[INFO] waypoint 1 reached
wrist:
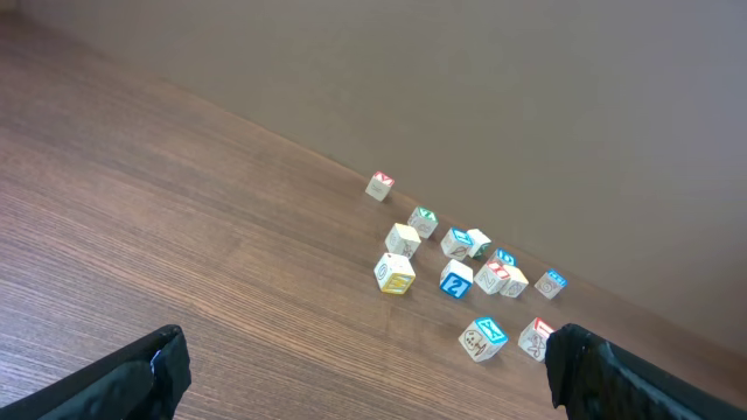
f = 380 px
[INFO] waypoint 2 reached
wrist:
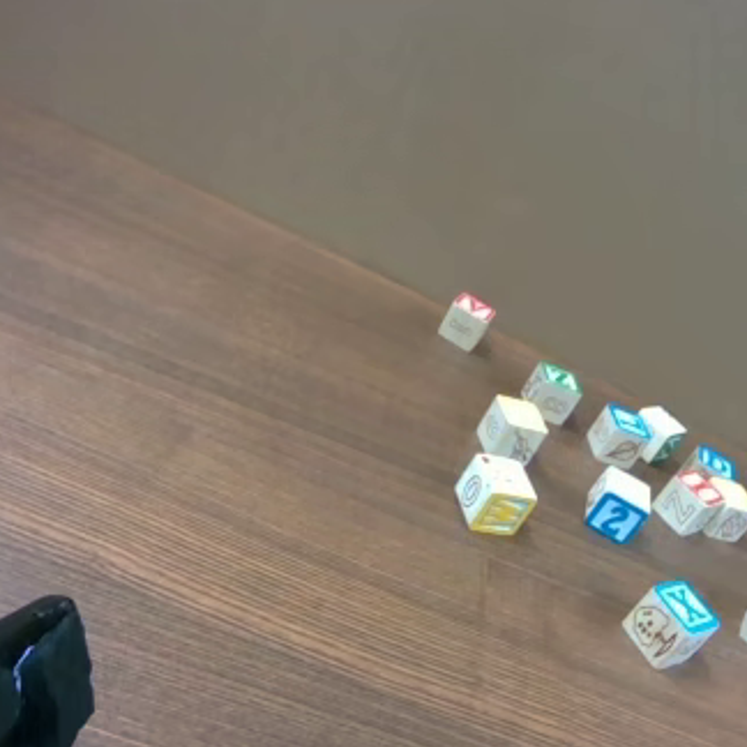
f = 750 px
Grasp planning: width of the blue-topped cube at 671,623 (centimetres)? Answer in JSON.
{"estimate_cm": 4.2}

